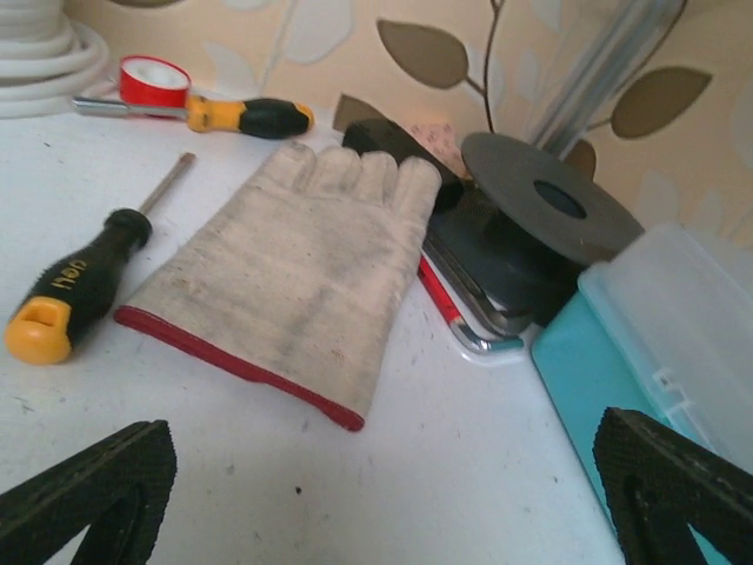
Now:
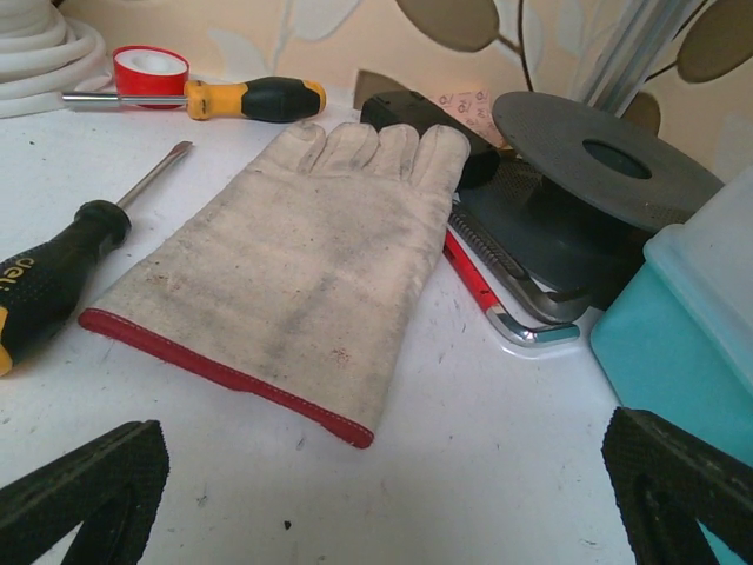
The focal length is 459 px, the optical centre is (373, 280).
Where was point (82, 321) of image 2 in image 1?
[118, 317]
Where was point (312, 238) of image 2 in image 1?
[308, 252]
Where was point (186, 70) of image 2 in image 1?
[188, 84]
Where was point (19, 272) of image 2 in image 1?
[75, 273]
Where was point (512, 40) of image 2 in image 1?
[478, 83]
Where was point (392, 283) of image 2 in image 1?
[378, 296]
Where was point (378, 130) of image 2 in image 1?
[360, 155]
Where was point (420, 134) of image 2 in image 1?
[398, 164]
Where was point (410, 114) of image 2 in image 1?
[387, 142]
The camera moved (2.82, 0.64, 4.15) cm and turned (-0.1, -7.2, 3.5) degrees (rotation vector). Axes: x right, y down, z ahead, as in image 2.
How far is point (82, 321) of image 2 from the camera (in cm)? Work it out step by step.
In image 1: (118, 317)
Lens distortion: small
With the camera's turn undone = (118, 317) rotated by (0.1, 7.2, -3.5) degrees = (191, 327)
Parallax in x = 191 - 82 = 109 px
Pixels from centre = 191 - 373 = -182 px
Depth = (focal length · move right - pixels from centre · move ahead) / parallax = (459 · 2.82 - (-182) · 4.15) / 109 = (1294.38 - (-755.3)) / 109 = 2049.68 / 109 = 18.8 cm
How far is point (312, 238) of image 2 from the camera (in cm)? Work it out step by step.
In image 1: (308, 252)
Lens distortion: small
With the camera's turn undone = (308, 252) rotated by (0.1, 7.2, -3.5) degrees = (364, 254)
Parallax in x = 364 - 312 = 52 px
Pixels from centre = 364 - 373 = -9 px
Depth = (focal length · move right - pixels from centre · move ahead) / parallax = (459 · 2.82 - (-9) · 4.15) / 52 = (1294.38 - (-37.35)) / 52 = 1331.73 / 52 = 25.6 cm
